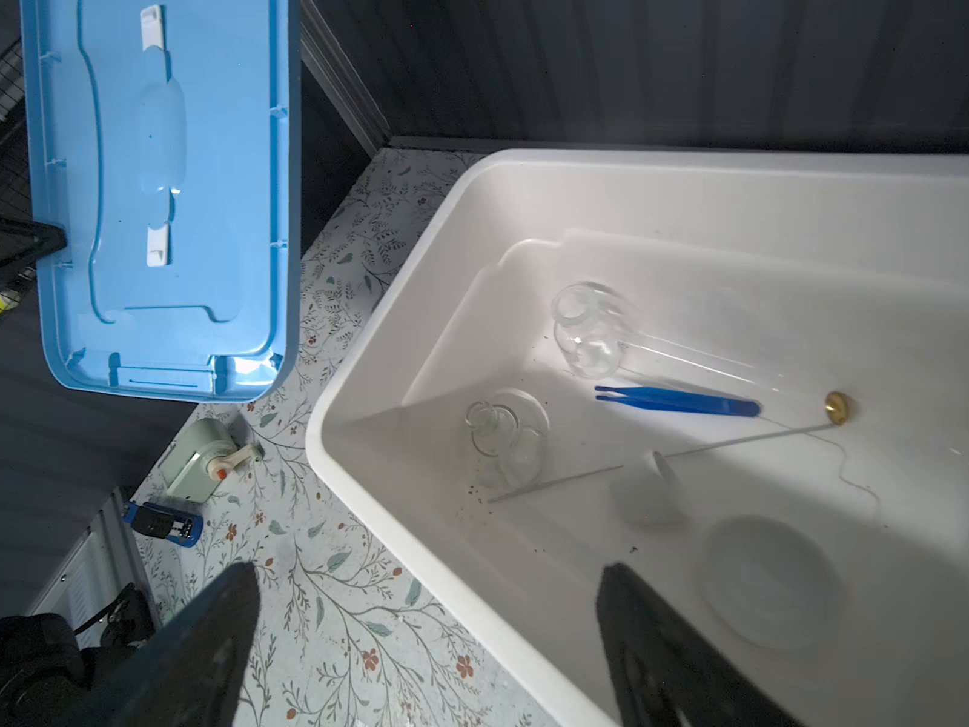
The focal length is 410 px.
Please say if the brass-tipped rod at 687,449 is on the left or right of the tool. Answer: Right.
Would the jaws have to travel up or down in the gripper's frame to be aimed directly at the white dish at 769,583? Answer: Down.
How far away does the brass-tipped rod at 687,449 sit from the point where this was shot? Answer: 11.7 inches.
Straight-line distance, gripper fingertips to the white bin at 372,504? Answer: 4.7 inches.
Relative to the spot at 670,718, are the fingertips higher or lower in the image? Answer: Higher.
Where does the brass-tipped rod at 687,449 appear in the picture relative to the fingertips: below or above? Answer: Above.
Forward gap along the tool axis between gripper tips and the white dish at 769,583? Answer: 3.9 inches.
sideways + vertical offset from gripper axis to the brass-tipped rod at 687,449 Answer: Right 7.6 inches and down 4.2 inches.
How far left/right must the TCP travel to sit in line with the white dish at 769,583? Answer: Right 8.3 inches.
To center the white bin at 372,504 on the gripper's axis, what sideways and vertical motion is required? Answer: Left 1.0 inches and down 2.8 inches.
